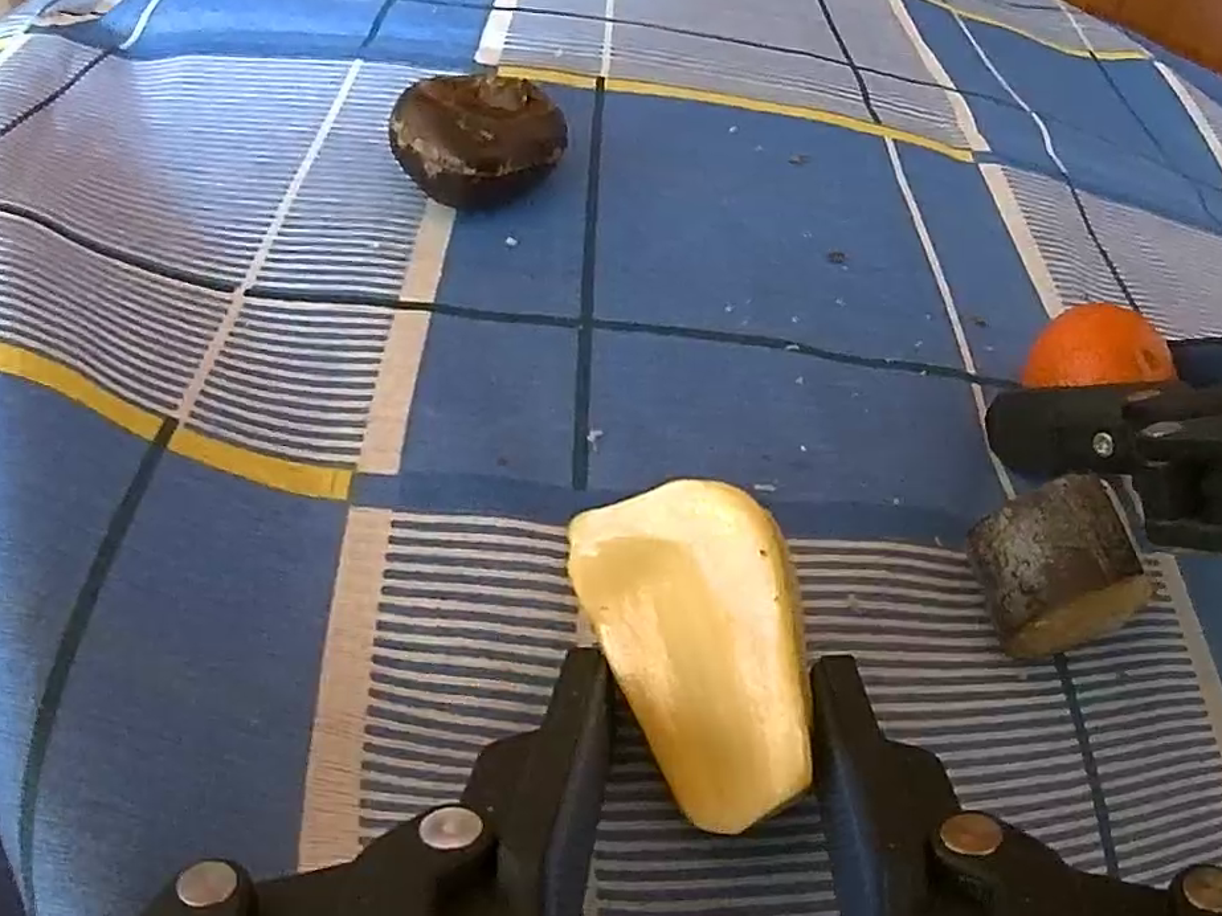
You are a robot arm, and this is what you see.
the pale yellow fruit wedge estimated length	4.5 cm
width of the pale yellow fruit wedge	2.6 cm
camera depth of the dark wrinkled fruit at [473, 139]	17.3 cm
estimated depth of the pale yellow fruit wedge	10.4 cm
